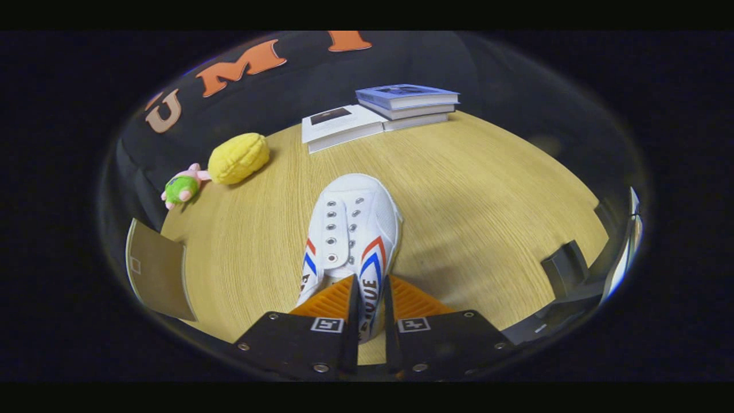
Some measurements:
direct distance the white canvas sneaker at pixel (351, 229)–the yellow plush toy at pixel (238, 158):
12.2 in
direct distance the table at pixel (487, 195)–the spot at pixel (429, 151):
5.4 in
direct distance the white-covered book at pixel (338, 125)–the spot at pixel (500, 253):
15.7 in
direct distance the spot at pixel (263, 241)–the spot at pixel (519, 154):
18.7 in
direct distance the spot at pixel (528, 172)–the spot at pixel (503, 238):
6.9 in
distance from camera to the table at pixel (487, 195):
8.5 in
